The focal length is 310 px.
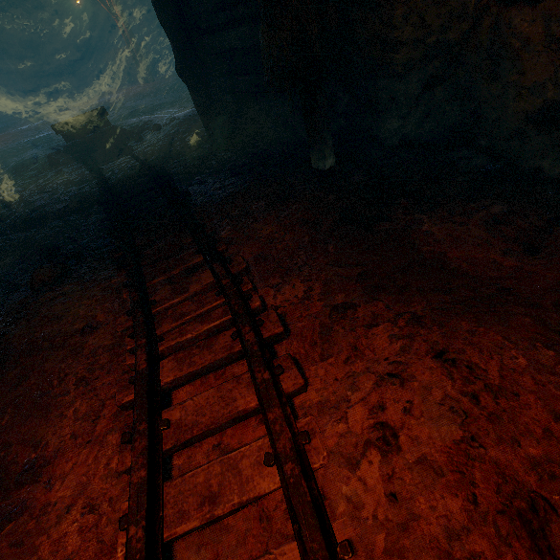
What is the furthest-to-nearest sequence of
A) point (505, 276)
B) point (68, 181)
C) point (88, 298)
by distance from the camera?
1. point (68, 181)
2. point (88, 298)
3. point (505, 276)

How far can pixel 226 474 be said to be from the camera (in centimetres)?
153

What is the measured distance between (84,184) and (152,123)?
11.7ft

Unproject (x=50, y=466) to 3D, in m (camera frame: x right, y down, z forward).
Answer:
(-1.38, 1.13, 1.92)

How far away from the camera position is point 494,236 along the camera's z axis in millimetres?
2361

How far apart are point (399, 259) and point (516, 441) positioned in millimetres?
1480

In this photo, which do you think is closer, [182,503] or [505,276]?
[182,503]

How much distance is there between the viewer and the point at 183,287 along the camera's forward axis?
2685mm

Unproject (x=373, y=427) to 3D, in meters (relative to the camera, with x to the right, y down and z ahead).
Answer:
(0.46, 0.71, 1.49)

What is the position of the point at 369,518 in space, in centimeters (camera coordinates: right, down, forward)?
(37, 96, 125)

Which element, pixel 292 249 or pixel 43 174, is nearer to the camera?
pixel 292 249

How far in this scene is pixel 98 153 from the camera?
7.14m

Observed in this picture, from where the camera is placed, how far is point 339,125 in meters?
4.51

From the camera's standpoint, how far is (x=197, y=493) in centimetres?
150

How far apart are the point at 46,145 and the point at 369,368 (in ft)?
39.7

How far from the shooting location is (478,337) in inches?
64.5

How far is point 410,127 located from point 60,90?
2577 centimetres

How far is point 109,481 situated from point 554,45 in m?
4.23

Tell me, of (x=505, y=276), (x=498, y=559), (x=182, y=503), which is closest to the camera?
(x=498, y=559)

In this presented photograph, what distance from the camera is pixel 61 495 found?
174 centimetres

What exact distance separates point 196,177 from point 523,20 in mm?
4061

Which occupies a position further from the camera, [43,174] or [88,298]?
[43,174]

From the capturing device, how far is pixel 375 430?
57.5 inches
